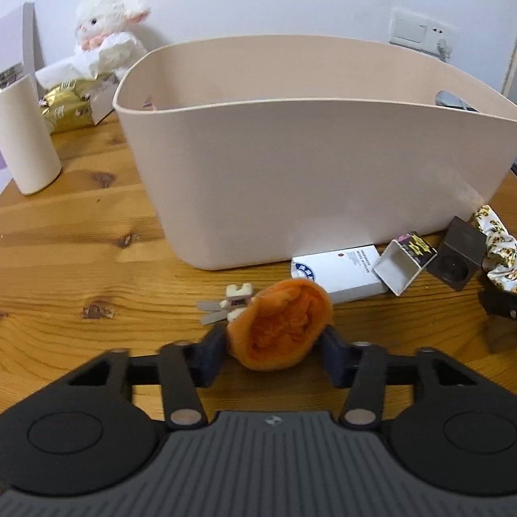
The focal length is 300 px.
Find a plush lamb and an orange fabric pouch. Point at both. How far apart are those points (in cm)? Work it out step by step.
Plush lamb: at (106, 31), depth ≈ 33.8 cm
Orange fabric pouch: at (279, 326), depth ≈ 13.7 cm
Difference across the image ≈ 52.0 cm
Depth difference = 33.8 - 13.7 = 20.1 cm
Total distance = sqrt(difference across the image^2 + depth difference^2) = sqrt(52.0^2 + 20.1^2) = 55.7 cm
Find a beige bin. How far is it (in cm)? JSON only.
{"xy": [313, 167], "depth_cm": 13.1}
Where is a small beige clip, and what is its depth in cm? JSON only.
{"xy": [234, 302], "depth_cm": 16.6}
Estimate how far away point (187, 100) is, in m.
0.262
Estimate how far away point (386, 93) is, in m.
0.303
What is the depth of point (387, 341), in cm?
16.6
